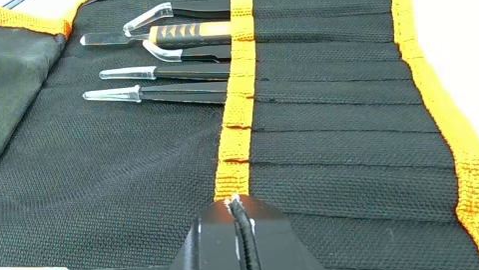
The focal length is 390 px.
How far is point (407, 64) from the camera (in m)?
0.146
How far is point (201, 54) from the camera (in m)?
0.165
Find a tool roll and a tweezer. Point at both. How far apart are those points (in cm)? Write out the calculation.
Tool roll: pixel (337, 128), depth ~ 12.6 cm
Tweezer: pixel (216, 8), depth ~ 17.8 cm
Gap across the image ~ 7.2 cm
Depth gap = 17.8 - 12.6 = 5.2 cm
Straight-line distance = sqrt(gap across the image**2 + depth gap**2) = sqrt(7.2**2 + 5.2**2) = 8.9 cm
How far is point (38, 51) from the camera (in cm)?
17.9
